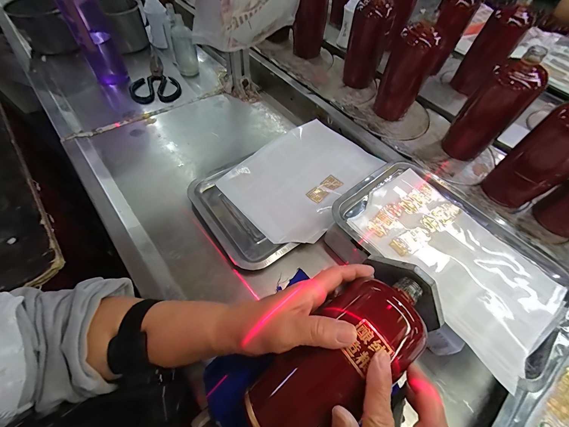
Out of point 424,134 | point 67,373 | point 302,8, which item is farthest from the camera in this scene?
point 302,8

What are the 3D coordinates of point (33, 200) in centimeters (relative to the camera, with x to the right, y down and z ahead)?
(-37.6, -1.9, 37.7)

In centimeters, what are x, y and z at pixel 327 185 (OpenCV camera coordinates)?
(8.2, -5.2, 47.3)

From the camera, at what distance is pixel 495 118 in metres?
0.430

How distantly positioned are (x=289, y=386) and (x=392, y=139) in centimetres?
49.0

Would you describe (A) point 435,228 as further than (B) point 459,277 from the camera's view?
Yes

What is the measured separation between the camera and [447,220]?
391mm

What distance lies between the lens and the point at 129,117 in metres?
0.524

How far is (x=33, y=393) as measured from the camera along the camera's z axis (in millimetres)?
221

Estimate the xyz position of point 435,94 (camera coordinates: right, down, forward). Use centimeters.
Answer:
(35.4, -28.1, 59.1)

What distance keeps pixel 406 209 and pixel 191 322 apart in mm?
340

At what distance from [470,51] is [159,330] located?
2.697ft

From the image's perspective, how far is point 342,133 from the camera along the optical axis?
1.758ft

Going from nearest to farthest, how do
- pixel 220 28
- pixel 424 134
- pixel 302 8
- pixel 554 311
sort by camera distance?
pixel 554 311 → pixel 220 28 → pixel 424 134 → pixel 302 8

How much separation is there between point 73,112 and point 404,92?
35.56 inches

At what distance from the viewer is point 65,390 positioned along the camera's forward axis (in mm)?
225

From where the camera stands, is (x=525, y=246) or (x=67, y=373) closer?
(x=67, y=373)

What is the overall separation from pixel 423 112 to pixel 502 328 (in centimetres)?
46.4

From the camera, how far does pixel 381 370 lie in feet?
0.614

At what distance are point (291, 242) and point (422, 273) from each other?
0.607 ft

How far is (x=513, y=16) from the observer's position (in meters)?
0.514

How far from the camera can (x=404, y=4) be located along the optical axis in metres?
0.644

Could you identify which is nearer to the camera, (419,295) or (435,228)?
(419,295)
